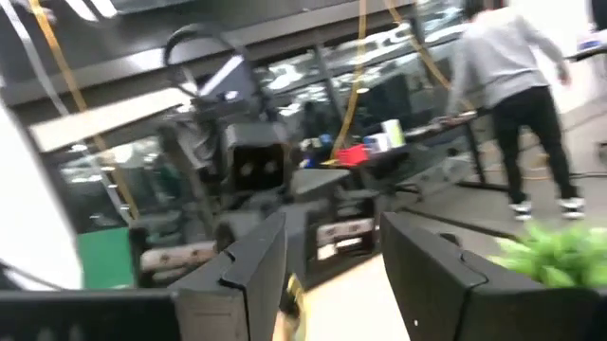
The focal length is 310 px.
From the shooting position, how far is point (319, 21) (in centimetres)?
359.8

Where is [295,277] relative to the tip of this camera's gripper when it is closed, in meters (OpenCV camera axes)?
(-0.019, 0.045, 0.072)

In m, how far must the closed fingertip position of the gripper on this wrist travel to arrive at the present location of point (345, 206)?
0.148

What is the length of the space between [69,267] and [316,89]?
10.424ft

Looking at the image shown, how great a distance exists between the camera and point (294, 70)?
3686mm

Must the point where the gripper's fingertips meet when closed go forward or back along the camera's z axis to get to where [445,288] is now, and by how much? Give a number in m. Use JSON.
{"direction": "back", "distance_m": 0.044}

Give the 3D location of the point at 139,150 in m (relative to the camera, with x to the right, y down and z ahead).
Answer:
(-1.839, -0.225, 3.300)

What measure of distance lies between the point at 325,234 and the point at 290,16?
12.253 ft

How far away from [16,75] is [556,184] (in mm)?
4602

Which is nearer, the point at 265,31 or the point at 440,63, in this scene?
the point at 265,31

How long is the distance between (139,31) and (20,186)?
1790 millimetres

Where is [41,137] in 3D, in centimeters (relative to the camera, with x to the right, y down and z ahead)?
(-263.2, -32.4, 296.7)

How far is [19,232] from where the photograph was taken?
8.141ft

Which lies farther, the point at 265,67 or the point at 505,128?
the point at 265,67

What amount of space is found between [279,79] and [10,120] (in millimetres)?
2631

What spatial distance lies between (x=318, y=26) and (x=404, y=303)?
155.83 inches

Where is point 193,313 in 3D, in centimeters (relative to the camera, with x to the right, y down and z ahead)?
(-1.5, 1.8, 3.8)

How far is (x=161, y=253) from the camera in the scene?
0.208 meters

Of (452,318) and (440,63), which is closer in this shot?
(452,318)

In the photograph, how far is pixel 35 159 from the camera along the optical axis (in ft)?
9.648

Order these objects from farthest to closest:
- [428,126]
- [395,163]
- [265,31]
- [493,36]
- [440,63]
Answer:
[440,63], [395,163], [265,31], [428,126], [493,36]

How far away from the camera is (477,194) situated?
3.164m

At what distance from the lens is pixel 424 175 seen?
3.990 metres

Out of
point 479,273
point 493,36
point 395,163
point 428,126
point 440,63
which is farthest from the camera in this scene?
point 440,63

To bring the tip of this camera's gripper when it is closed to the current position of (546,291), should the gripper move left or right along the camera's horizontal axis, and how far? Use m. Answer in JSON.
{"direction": "right", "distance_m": 0.022}

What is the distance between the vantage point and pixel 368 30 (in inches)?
152.77

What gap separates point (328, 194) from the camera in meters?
1.087
